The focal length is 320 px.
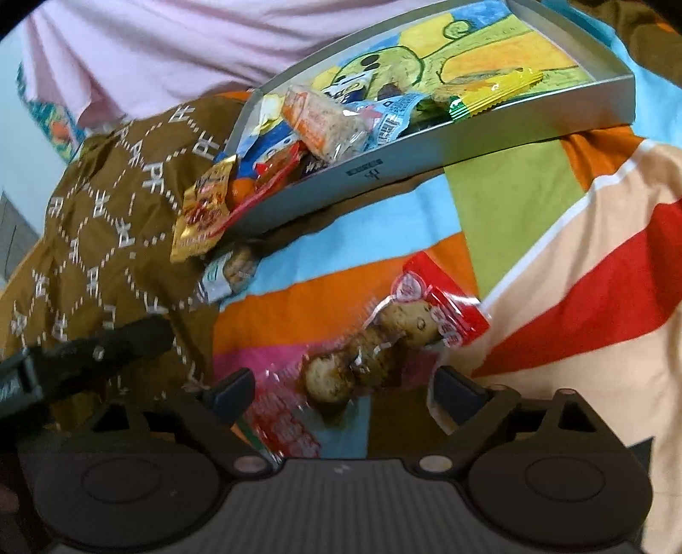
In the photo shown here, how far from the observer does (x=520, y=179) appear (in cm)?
15.1

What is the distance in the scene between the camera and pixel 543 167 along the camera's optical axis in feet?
0.47

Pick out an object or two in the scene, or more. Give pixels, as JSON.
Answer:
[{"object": "red-and-clear cookie packet", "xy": [384, 345]}]

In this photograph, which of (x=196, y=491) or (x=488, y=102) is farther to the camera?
(x=488, y=102)

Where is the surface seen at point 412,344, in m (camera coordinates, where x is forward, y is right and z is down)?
(0.158, 0.035, 0.024)

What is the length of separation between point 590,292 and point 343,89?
0.29m

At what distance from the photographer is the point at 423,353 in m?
0.16

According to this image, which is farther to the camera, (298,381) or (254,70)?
(254,70)

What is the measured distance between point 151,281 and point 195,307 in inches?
1.94

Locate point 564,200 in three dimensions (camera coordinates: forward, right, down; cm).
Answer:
(13.5, 12.0, -5.3)

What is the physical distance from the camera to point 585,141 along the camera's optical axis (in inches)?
5.11

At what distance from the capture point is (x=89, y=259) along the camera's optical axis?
0.28 m

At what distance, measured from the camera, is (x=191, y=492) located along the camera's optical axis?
0.143 ft

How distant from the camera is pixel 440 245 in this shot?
170mm

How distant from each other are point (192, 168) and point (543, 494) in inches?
13.60

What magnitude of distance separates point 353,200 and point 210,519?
20.1 cm

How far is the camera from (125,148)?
293 millimetres

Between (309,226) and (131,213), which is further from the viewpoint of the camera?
(131,213)
